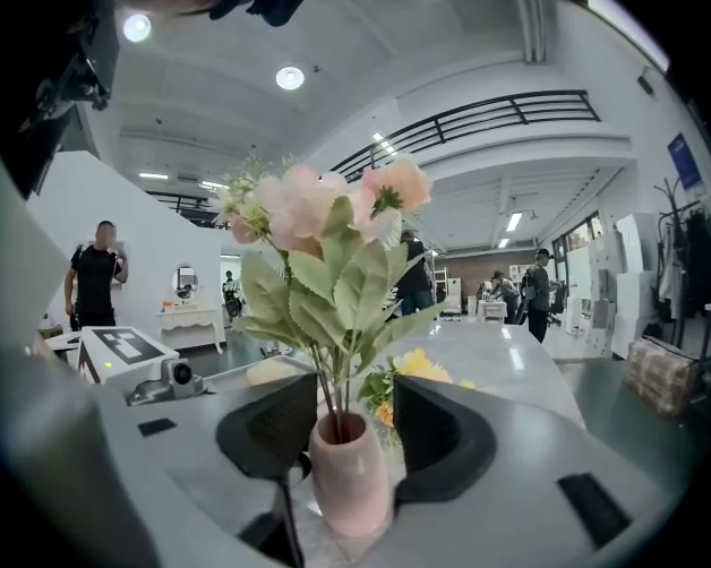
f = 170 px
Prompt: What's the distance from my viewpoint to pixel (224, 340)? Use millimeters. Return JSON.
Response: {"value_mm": 2493}

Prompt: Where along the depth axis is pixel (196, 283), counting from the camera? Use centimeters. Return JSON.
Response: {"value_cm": 222.8}

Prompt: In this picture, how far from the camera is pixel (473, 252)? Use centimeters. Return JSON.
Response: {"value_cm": 474.0}

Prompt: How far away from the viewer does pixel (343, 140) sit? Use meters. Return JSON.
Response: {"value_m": 3.233}

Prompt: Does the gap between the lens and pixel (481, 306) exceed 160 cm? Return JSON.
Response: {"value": true}

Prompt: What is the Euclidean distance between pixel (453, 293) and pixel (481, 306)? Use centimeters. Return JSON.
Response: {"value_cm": 207.2}

